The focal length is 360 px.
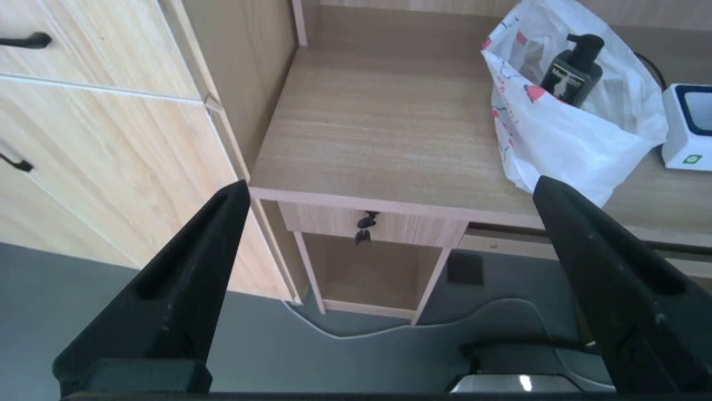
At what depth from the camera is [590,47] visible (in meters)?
0.481

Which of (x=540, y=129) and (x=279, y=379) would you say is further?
(x=279, y=379)

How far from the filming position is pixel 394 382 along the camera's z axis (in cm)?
103.3

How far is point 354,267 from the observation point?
3.557ft

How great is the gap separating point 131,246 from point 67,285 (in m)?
0.539

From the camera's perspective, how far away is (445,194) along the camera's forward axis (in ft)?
1.664

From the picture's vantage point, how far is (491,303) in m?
1.149

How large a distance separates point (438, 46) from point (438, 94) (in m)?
0.138

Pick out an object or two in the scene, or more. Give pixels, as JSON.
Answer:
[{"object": "bag", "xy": [567, 106]}]

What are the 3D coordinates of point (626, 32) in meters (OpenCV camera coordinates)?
(0.533, -0.345, 0.723)

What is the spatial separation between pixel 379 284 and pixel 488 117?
611mm

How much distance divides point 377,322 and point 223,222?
3.512 feet

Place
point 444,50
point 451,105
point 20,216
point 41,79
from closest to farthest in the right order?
point 41,79
point 451,105
point 444,50
point 20,216

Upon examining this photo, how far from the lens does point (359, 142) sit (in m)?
0.559

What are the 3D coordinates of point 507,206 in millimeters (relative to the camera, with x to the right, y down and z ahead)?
(204, -2, 498)

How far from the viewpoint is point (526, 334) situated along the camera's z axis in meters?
1.097

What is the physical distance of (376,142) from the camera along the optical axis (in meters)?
0.559
